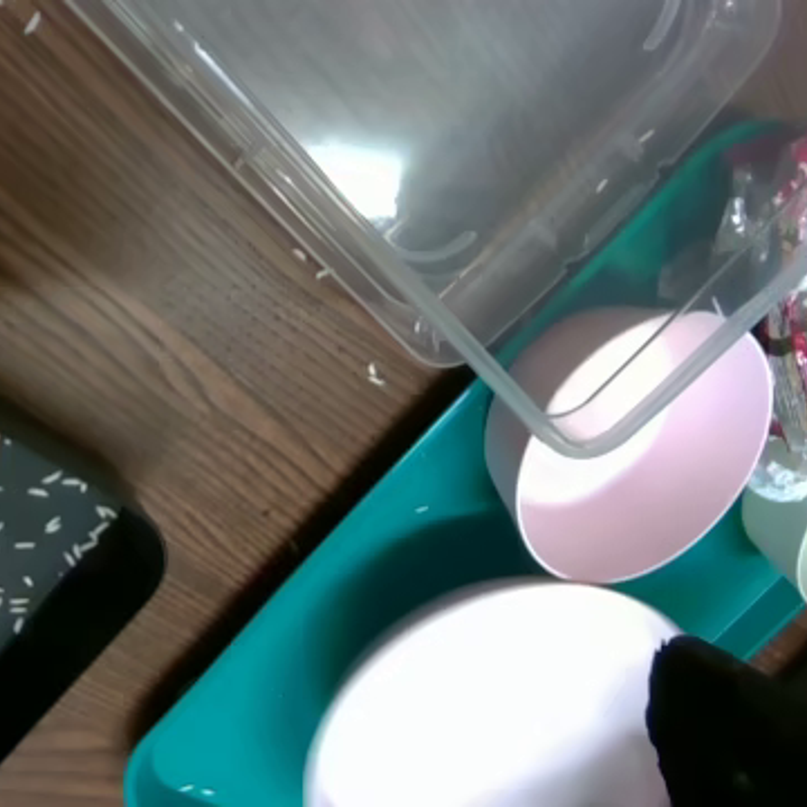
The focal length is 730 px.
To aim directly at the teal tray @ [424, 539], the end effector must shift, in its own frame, down.
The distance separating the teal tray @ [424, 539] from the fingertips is 24.1 centimetres.
